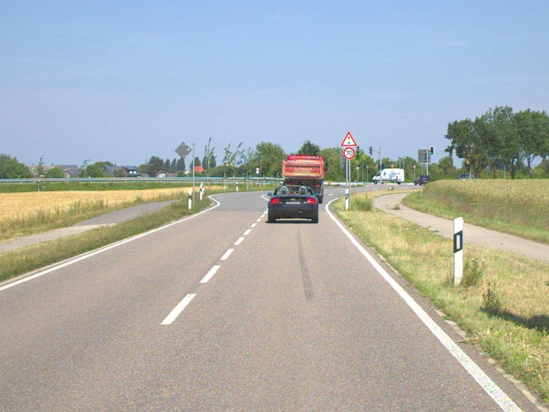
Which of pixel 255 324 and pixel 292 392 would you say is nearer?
pixel 292 392

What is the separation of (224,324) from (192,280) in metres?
6.59

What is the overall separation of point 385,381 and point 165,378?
170 cm

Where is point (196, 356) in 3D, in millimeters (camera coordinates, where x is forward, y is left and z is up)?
(12624, 683, -1298)

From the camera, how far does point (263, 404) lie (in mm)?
9899

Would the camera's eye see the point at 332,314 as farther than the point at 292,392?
Yes

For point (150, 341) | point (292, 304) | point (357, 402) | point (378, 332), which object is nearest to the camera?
point (357, 402)

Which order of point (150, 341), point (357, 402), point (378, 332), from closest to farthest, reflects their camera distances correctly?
1. point (357, 402)
2. point (150, 341)
3. point (378, 332)

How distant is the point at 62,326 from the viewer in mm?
15208

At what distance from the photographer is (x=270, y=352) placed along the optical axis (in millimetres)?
12876

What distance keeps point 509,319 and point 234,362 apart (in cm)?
429

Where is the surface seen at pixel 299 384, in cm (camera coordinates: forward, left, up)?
(1085, -19, -133)

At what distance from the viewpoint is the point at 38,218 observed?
61.4m

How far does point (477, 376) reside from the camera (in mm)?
11381

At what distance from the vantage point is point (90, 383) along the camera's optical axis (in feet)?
35.8

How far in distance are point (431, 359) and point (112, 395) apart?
3.25 m

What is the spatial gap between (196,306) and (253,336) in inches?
139

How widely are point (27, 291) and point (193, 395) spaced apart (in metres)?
10.2

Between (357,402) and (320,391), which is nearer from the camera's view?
(357,402)

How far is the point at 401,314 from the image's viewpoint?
16551mm

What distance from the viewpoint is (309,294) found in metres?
19.3

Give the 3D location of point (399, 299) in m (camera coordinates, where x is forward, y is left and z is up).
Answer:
(18.58, -1.61, -1.20)

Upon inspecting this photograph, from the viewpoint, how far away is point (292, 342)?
1369 centimetres
